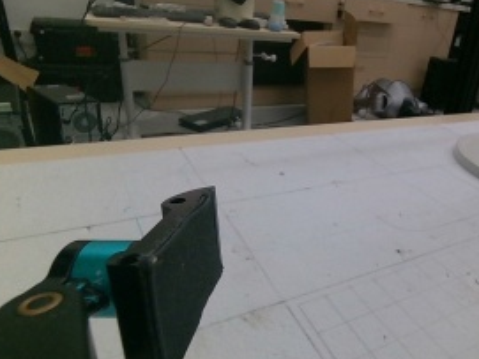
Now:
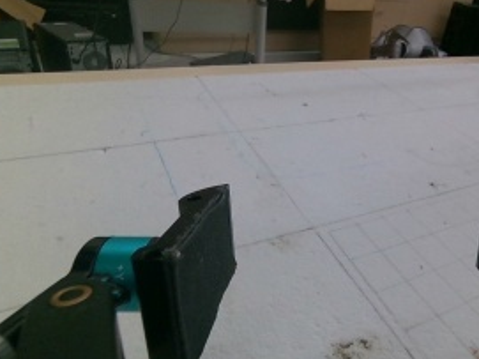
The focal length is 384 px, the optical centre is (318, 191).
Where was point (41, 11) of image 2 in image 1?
[35, 74]
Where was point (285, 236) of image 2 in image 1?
[257, 310]
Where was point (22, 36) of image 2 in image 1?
[14, 99]
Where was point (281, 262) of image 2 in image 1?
[252, 338]
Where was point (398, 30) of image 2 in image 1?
[379, 84]
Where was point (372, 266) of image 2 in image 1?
[338, 338]
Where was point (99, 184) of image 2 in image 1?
hidden
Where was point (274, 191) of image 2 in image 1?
[249, 265]
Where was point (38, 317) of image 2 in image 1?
on the gripper
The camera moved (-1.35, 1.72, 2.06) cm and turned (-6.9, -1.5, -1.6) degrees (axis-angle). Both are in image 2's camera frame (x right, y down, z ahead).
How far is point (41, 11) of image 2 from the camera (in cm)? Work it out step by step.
Same point in image 1: (35, 74)
Lens distortion: small
Without the rotation = (35, 74) rotated by (6.9, 1.5, 1.6) degrees = (42, 16)
Disparity in y = 16 - 11 = 5 px, too small to triangulate
Estimated depth ≈ 219.9 cm
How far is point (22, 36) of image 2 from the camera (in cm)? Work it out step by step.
Same point in image 1: (14, 99)
Lens distortion: small
Without the rotation = (14, 99) rotated by (6.9, 1.5, 1.6) degrees = (22, 42)
Disparity in y = 42 - 36 = 6 px, too small to triangulate
Estimated depth ≈ 129.8 cm
